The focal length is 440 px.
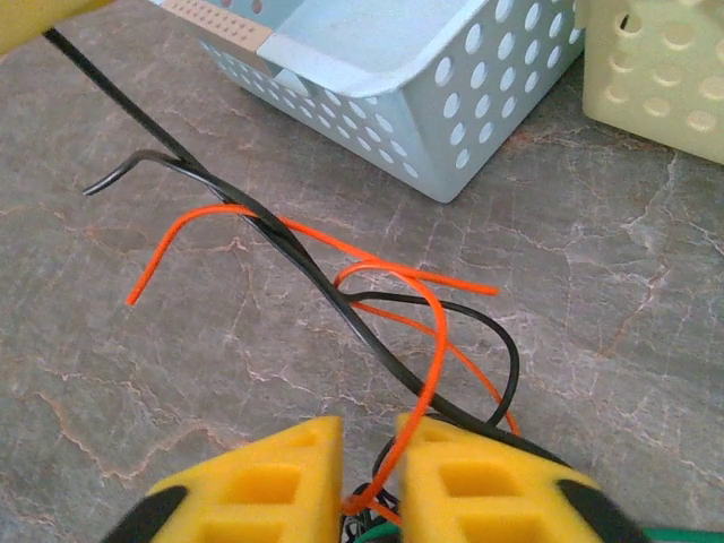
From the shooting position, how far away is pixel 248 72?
237mm

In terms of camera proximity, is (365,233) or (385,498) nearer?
(385,498)

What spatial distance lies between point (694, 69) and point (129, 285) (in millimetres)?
275

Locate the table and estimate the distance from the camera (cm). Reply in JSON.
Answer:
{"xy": [170, 373], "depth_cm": 21.8}

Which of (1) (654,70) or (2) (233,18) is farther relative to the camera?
(2) (233,18)

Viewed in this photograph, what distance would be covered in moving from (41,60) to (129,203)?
27.3 cm

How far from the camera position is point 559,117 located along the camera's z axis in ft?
0.65

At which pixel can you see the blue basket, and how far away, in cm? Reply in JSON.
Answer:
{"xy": [453, 91], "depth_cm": 14.7}

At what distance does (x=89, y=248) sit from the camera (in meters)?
0.28

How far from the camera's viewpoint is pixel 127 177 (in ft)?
0.98

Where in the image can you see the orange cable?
[436, 328]

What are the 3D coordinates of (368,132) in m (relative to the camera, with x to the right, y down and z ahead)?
(0.001, -0.055, 0.181)

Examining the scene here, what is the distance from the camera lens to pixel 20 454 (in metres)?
0.23

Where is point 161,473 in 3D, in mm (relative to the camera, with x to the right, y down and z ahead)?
(-92, 93, 197)

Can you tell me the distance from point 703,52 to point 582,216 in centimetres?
6.5

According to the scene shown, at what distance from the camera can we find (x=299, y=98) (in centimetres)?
21.0

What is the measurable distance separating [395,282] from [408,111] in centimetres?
7.9

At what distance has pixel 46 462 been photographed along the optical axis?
0.730 ft

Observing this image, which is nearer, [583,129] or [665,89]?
[665,89]

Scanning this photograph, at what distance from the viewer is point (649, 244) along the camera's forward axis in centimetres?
16.2
